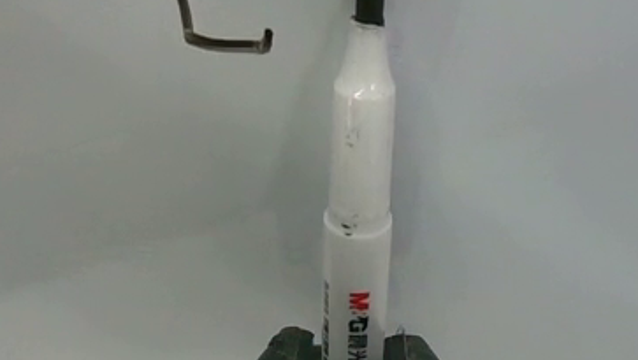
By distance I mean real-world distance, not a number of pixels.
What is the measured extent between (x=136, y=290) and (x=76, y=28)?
0.069m

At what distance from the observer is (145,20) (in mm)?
98

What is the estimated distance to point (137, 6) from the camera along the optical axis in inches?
3.77

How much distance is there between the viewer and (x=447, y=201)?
132mm

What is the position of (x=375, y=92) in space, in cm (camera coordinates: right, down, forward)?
(0.7, -1.1, 9.9)

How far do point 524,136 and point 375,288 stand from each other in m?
0.035

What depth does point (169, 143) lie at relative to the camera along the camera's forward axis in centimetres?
11.5

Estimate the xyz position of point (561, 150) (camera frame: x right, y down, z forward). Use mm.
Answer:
(40, -5, 125)

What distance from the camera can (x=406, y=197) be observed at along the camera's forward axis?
0.128 m

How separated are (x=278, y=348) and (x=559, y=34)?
0.212ft

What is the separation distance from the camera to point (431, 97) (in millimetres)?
111

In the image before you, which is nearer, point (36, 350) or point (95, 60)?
point (95, 60)

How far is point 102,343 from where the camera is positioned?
174 millimetres

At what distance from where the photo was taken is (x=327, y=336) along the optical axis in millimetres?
117

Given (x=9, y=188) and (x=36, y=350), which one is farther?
(x=36, y=350)

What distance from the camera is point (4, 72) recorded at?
0.105 m

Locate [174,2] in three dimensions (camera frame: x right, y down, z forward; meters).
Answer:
(-0.017, -0.021, 0.096)

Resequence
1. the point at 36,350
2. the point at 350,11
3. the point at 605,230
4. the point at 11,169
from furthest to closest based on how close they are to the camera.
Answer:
the point at 36,350 > the point at 605,230 > the point at 11,169 > the point at 350,11

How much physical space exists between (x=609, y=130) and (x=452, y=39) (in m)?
0.037

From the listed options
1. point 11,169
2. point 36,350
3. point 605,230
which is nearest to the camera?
point 11,169

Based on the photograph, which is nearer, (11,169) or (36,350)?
(11,169)

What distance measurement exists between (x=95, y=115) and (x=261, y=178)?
27 mm

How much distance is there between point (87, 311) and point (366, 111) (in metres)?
0.089
